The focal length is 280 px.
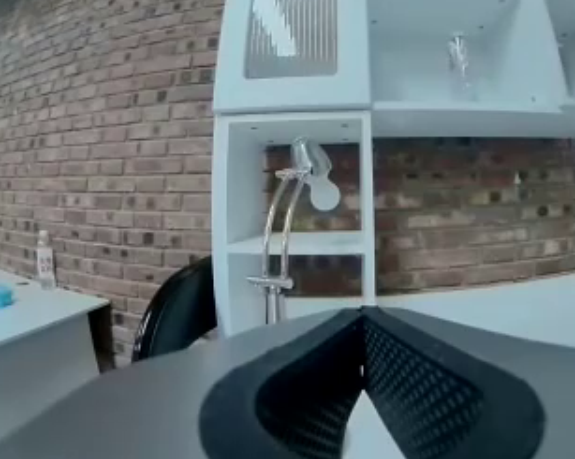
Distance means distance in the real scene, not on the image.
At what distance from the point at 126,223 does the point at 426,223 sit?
37.19 inches

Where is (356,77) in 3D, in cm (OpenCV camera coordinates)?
(11.5, -26.3, 43.3)

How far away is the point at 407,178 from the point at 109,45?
119.7 centimetres

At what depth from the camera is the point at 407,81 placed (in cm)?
63.3

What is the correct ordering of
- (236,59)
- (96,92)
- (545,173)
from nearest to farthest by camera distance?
(236,59) < (545,173) < (96,92)

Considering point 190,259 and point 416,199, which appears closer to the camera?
point 416,199

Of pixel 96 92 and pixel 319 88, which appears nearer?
pixel 319 88

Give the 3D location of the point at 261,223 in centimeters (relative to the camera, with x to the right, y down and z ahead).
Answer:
(-6.5, -1.3, 72.0)

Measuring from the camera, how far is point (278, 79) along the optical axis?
46.5 centimetres

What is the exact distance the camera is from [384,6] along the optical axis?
510mm

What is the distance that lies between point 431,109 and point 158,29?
3.251 ft

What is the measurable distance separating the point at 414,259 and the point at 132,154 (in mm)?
952

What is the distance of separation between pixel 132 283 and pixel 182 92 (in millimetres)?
650

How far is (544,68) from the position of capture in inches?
14.34

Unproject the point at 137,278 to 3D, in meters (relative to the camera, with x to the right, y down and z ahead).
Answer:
(-0.498, 0.174, 0.947)

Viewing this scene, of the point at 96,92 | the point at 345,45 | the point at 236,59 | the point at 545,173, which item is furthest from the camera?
the point at 96,92

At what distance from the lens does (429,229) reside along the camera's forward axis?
28.92 inches

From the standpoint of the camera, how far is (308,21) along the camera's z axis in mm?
449

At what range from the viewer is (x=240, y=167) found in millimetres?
583

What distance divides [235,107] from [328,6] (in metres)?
0.273

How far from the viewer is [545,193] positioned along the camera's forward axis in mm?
641

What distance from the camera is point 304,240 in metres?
0.574

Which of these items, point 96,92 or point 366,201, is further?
point 96,92
